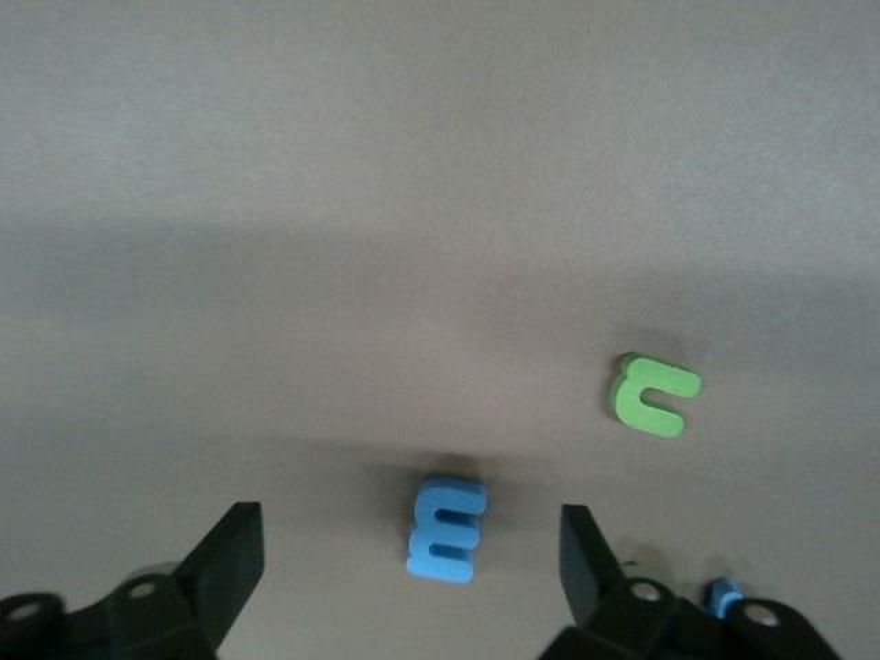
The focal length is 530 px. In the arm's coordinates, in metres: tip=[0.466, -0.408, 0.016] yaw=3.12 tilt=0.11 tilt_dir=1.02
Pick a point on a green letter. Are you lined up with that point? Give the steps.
Green letter: at (631, 399)
Where the gripper would land: (417, 505)
Gap right in the picture ~ 0.070 m
Gap up in the picture ~ 0.039 m
Picture right, in the arm's axes = (cos(yaw), sin(yaw)) = (cos(3.12), sin(3.12)) = (-1.000, 0.022)
Picture up, in the arm's axes = (-sin(yaw), cos(yaw)) = (-0.022, -1.000)
Move = gap right * picture right + gap up * picture up = 0.070 * (-1.000, 0.022) + 0.039 * (-0.022, -1.000) = (-0.071, -0.037) m
Goal = tip + move = (0.466, -0.408) + (-0.071, -0.037) = (0.395, -0.445) m
Length of the move = sqrt((-0.071)**2 + (-0.037)**2) = 0.080 m
Lined up (within 0.02 m)? 0.080 >= 0.02, so no
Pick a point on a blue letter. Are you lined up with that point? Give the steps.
Blue letter: at (446, 525)
Where the gripper would land: (417, 505)
Gap right in the picture ~ 0.009 m
Gap up in the picture ~ -0.008 m
Picture right, in the arm's axes = (cos(yaw), sin(yaw)) = (cos(3.12), sin(3.12)) = (-1.000, 0.022)
Picture up, in the arm's axes = (-sin(yaw), cos(yaw)) = (-0.022, -1.000)
Move = gap right * picture right + gap up * picture up = 0.009 * (-1.000, 0.022) + (-0.008) * (-0.022, -1.000) = (-0.009, 0.008) m
Goal = tip + move = (0.466, -0.408) + (-0.009, 0.008) = (0.457, -0.400) m
Length of the move = sqrt((-0.009)**2 + 0.008**2) = 0.012 m
Lined up (within 0.02 m)? 0.012 < 0.02, so yes
